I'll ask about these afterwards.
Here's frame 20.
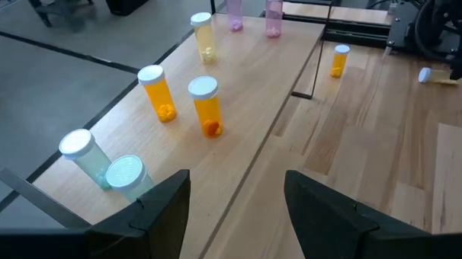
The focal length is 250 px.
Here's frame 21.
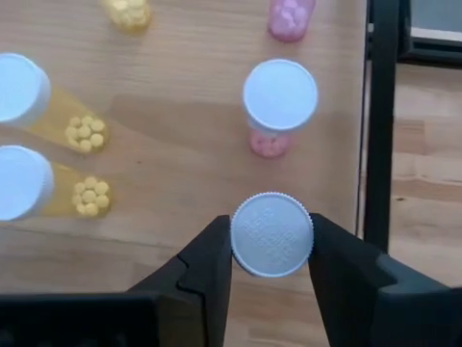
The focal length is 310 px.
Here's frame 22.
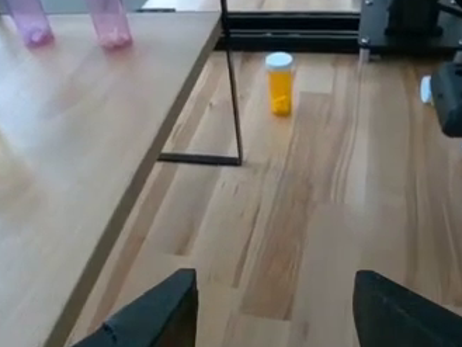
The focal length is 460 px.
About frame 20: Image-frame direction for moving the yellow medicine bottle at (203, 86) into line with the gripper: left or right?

Right

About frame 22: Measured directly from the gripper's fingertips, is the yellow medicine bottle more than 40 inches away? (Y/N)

N

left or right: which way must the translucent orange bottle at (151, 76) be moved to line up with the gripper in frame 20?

Right

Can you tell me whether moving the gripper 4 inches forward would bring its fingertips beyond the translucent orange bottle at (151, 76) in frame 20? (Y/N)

N

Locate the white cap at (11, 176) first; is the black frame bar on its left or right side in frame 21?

Right

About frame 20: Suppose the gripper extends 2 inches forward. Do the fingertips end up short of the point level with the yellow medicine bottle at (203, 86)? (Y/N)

Y

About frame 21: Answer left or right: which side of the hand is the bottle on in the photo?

Left

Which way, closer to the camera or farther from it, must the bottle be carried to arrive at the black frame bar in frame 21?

Farther

